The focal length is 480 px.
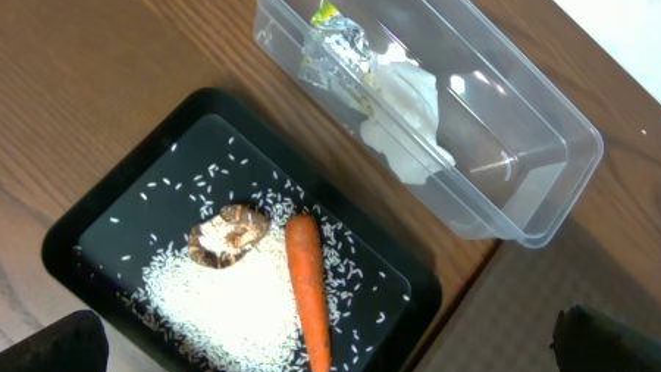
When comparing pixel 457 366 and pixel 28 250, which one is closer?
pixel 28 250

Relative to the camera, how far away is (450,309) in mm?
449

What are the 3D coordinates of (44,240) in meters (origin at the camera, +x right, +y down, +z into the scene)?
(-0.213, 0.040, 0.357)

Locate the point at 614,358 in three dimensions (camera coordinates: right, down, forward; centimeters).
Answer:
(4.6, 2.8, 7.7)

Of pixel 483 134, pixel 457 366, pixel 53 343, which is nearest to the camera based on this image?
pixel 53 343

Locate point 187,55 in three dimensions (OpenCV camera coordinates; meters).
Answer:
(-0.129, -0.118, 0.425)

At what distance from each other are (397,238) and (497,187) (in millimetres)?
125

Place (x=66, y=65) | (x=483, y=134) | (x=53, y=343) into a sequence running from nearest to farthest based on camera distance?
(x=53, y=343) → (x=66, y=65) → (x=483, y=134)

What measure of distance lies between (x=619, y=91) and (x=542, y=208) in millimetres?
263

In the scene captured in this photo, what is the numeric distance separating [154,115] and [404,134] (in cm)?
21.3

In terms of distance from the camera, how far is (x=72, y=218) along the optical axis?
36.5 centimetres

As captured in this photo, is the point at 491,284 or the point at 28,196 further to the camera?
the point at 491,284

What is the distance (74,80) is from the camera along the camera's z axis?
15.56 inches

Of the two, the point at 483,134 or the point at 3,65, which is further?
the point at 483,134

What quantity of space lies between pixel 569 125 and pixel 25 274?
460 mm

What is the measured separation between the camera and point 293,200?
42.4 centimetres

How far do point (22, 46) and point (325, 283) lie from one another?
32.2 centimetres

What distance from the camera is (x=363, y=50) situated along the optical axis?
43.1 centimetres

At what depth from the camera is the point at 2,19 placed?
0.39 m

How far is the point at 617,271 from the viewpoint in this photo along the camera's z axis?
0.51m

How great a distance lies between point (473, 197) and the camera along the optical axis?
368 mm

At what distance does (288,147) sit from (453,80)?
18.3 centimetres

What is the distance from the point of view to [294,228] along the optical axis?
0.39 meters
